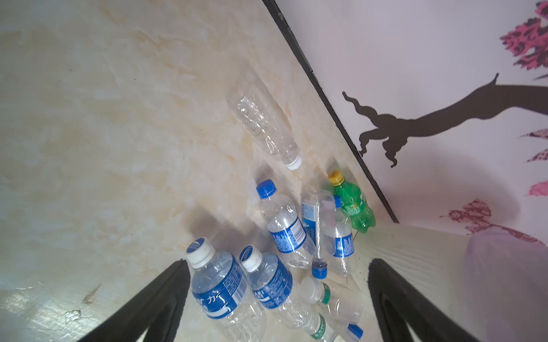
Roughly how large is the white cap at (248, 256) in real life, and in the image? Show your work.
Physical size ≈ 3.3 cm
Edges: (242, 250), (258, 266)
Size in pixels = √((258 - 242)² + (266 - 250)²) = 23 px
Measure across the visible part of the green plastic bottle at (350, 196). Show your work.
Physical size ≈ 15.6 cm
Edges: (335, 170), (368, 228)
Size in pixels = √((368 - 335)² + (228 - 170)²) = 67 px
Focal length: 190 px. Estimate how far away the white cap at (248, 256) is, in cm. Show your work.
Distance = focal length · physical size / size in pixels = 190 · 3.3 / 23 = 27.3 cm
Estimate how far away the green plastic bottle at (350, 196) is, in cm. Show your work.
Distance = focal length · physical size / size in pixels = 190 · 15.6 / 67 = 44.2 cm
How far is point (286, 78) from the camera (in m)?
0.373
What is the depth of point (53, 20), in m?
0.197
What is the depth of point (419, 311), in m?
0.065
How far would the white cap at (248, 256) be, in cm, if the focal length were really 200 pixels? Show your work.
Distance = focal length · physical size / size in pixels = 200 · 3.3 / 23 = 28.7 cm
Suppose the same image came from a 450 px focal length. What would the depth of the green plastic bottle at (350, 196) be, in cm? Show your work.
Distance = focal length · physical size / size in pixels = 450 · 15.6 / 67 = 104.8 cm
